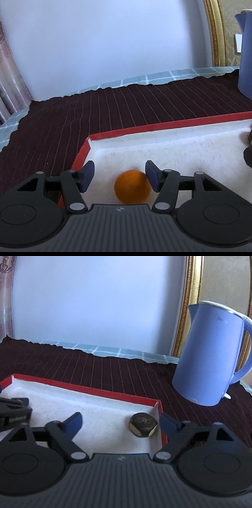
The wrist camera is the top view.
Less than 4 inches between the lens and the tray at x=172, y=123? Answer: No
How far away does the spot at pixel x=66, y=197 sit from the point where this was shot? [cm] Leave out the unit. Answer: 6.5
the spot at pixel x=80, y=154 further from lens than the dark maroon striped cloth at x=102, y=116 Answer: No
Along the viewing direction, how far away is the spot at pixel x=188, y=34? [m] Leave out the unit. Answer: 0.569
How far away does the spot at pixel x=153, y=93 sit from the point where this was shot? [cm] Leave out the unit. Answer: 37.8
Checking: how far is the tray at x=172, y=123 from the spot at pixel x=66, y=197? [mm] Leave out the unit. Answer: 186
